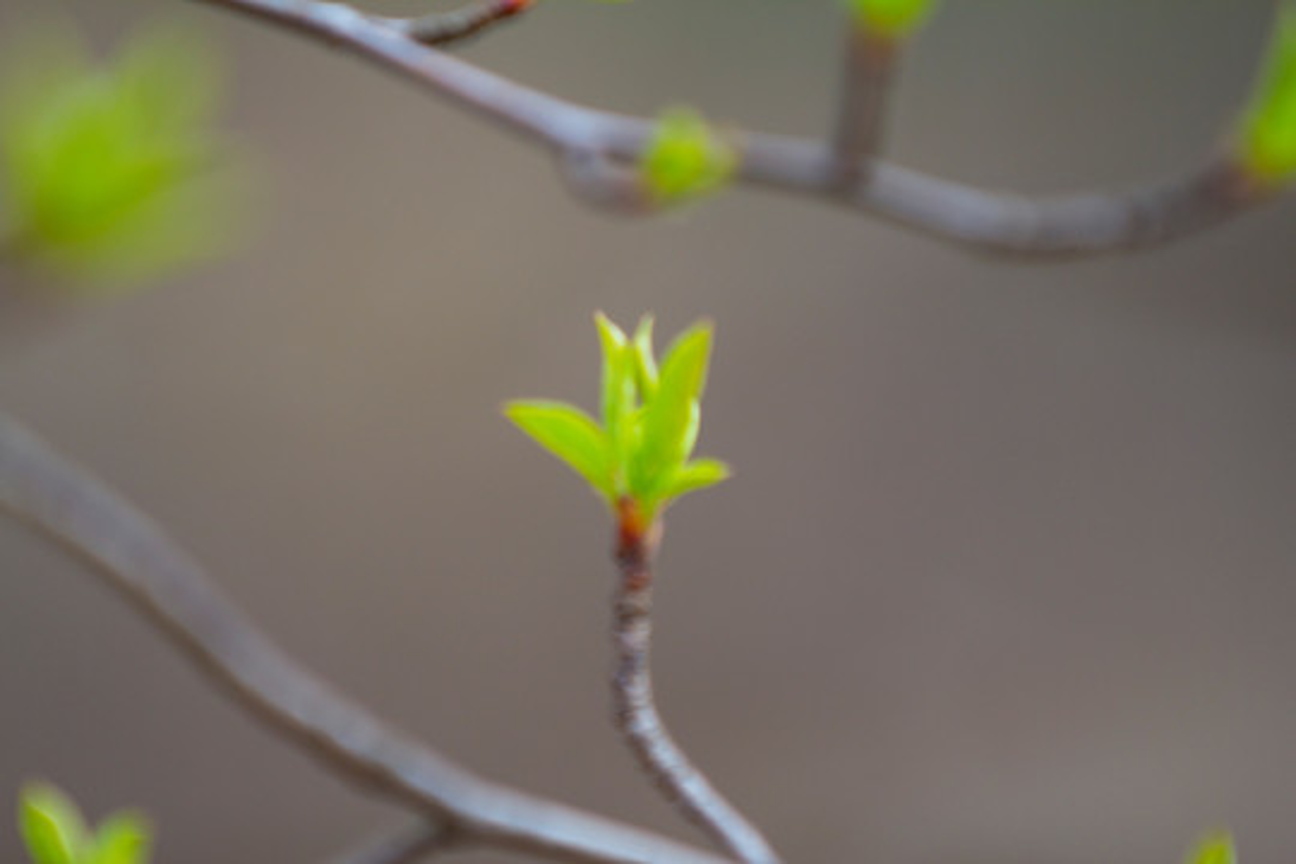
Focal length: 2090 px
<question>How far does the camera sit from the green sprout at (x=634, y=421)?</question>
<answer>22.9 cm.</answer>
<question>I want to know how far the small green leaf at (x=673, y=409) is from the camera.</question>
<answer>22.0 cm.</answer>
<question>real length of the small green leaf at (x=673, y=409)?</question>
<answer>1.9 cm.</answer>
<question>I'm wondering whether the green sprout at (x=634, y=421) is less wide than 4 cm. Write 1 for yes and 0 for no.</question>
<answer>1</answer>
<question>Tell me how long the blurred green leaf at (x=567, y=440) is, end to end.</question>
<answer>1.5 cm.</answer>
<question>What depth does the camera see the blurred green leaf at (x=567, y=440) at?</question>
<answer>22.8 cm.</answer>
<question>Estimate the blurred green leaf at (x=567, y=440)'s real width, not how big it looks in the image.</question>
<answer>0.6 cm.</answer>
